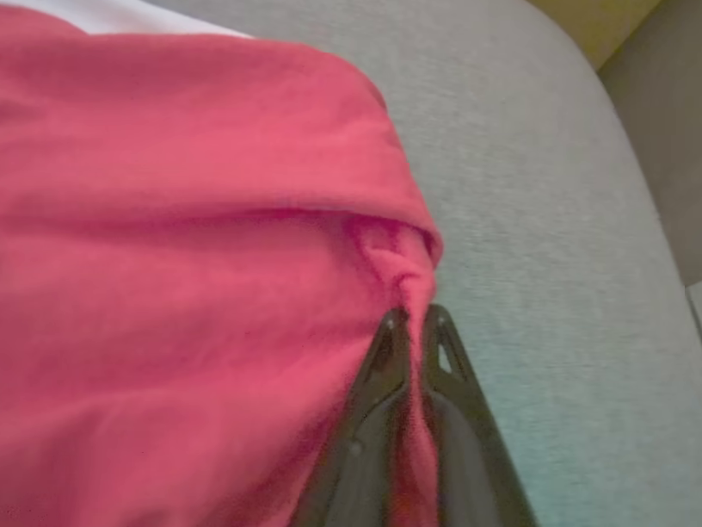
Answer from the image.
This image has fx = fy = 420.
How far is the spot at pixel [478, 219] from me, looking through this camera?
[a] 12.3 centimeters [b] 5.6 centimeters [c] 18.1 centimeters [d] 8.3 centimeters
-> [c]
Determine whether the spot at pixel [422, 44] is located at a distance greater than 10 centimeters from the camera.
[a] No [b] Yes
-> [b]
How far is the spot at pixel [584, 201] away from the grey seat cushion located at [547, 201]?
[a] 1.4 centimeters [b] 8.1 centimeters [c] 4.6 centimeters [d] 2.6 centimeters
-> [d]
Pick the nearer of the spot at pixel [595, 172] and the spot at pixel [497, 207].
[a] the spot at pixel [497, 207] [b] the spot at pixel [595, 172]
-> [a]
Could you tell me how far apart the spot at pixel [422, 44] and the spot at pixel [448, 184] really are?
[a] 4.7 centimeters [b] 9.7 centimeters
-> [b]
